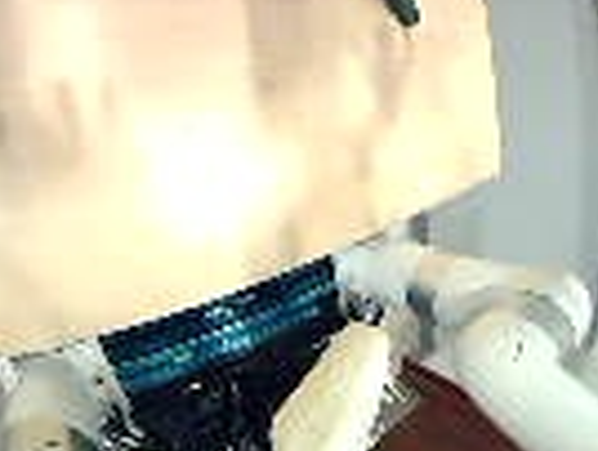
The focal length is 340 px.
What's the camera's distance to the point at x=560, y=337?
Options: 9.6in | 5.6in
9.6in
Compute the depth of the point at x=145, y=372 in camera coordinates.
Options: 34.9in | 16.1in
16.1in
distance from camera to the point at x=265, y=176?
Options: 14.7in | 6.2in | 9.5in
14.7in
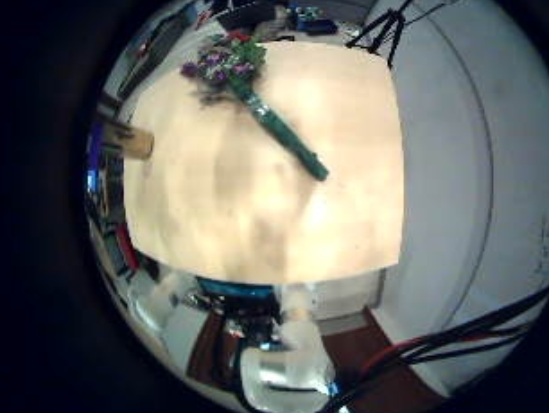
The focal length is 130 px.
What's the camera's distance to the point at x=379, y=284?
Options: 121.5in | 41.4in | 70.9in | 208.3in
41.4in
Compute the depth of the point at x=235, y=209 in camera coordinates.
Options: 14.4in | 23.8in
14.4in
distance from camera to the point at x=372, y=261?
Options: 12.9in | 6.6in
12.9in
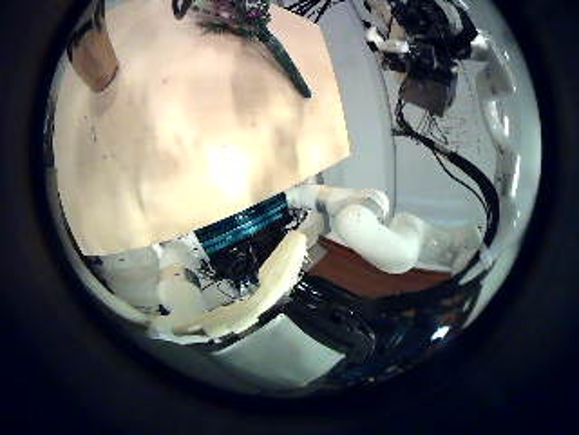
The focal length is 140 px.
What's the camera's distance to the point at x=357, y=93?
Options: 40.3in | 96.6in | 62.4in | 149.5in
40.3in
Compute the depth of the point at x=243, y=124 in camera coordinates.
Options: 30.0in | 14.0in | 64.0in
14.0in
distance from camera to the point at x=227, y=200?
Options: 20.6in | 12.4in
12.4in
